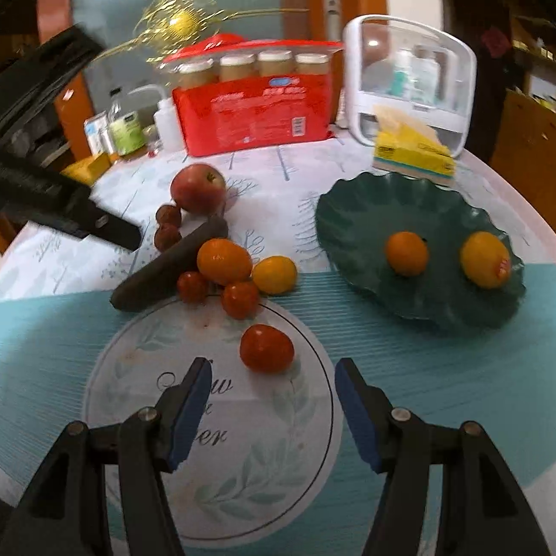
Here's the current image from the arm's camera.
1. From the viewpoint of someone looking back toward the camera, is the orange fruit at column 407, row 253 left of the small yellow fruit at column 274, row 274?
yes
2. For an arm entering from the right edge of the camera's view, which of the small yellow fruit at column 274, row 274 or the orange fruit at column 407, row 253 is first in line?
the orange fruit
